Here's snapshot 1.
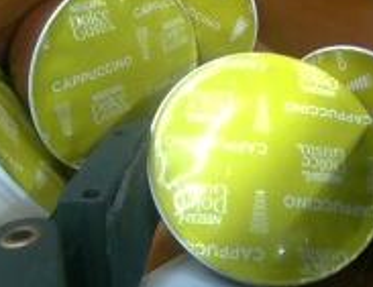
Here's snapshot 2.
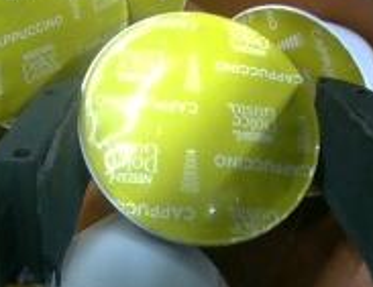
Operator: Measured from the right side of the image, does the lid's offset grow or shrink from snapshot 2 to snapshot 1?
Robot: shrink
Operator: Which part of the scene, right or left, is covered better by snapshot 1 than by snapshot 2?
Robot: left
